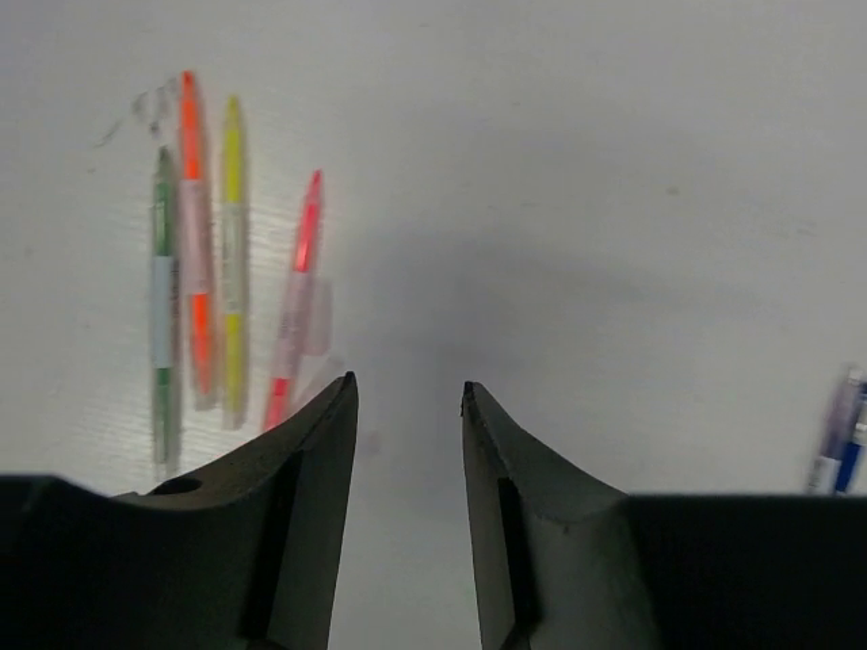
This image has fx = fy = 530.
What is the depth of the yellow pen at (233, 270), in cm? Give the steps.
Actual span: about 14.8 cm
Endpoints: (233, 95), (233, 428)
Span in pixels = 428 - 95 = 333 px
Depth = focal length * actual span / span in pixels = 530 * 14.8 / 333 = 23.6 cm
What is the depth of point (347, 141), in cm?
23.8
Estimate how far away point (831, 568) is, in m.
0.031
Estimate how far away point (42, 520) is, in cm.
3.4
